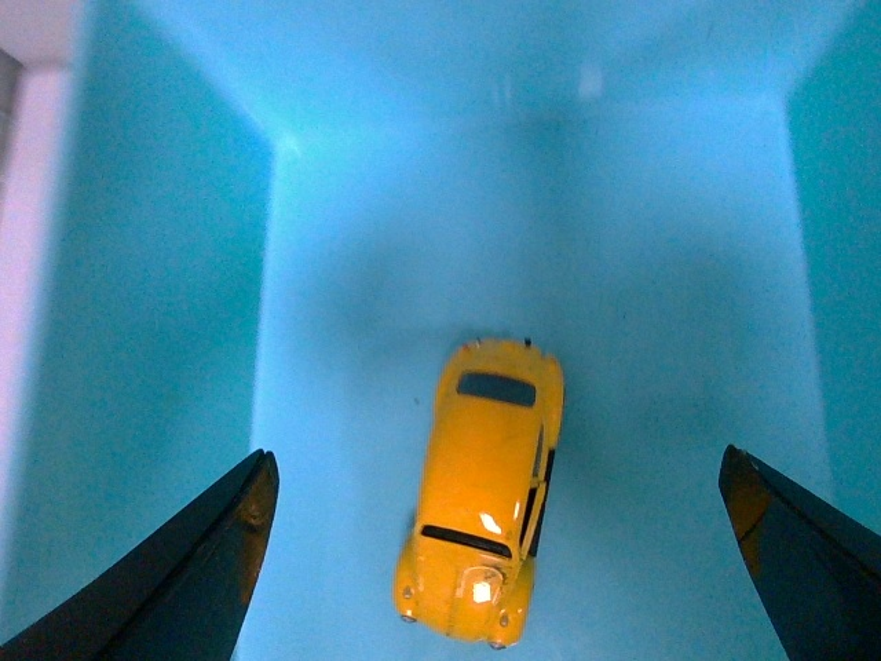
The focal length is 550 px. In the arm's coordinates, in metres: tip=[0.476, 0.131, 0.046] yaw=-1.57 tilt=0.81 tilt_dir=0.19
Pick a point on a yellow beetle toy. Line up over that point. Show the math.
Yellow beetle toy: at (483, 489)
Going straight down, the gripper lands at: (510, 469)
Error right in the image ≈ -0.008 m
Error up in the image ≈ -0.006 m
Image right, in the arm's axes = (cos(yaw), sin(yaw)) = (cos(-1.57), sin(-1.57)) = (0.001, -1.000)
Image up, in the arm's axes = (-sin(yaw), cos(yaw)) = (1.000, 0.001)
Move = error right * image right + error up * image up = -0.008 * (0.001, -1.000) + (-0.006) * (1.000, 0.001) = (-0.006, 0.008) m
Goal = tip + move = (0.476, 0.131) + (-0.006, 0.008) = (0.470, 0.139) m
Distance to move = sqrt((-0.006)^2 + 0.008^2) = 0.010 m
Already lined up (within 0.02 m)? 0.010 < 0.02, so yes
